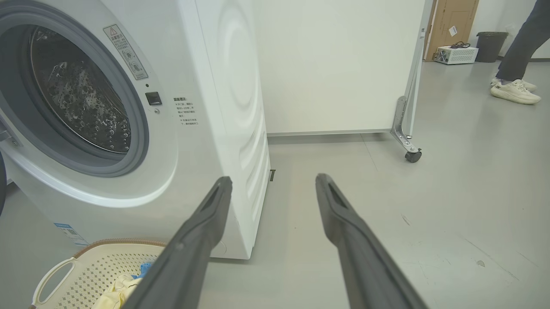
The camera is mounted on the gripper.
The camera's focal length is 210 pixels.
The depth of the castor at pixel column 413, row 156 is 88.8 cm.
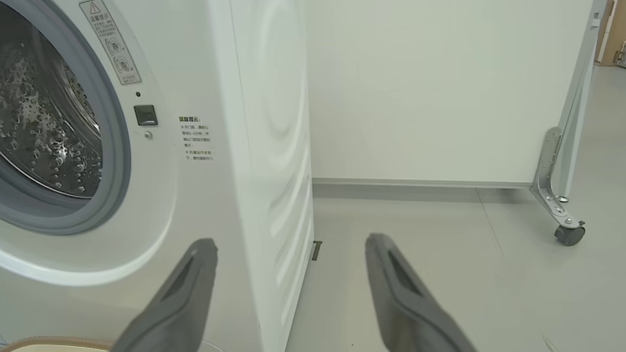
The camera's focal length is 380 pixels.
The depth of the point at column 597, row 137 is 148.7 cm.
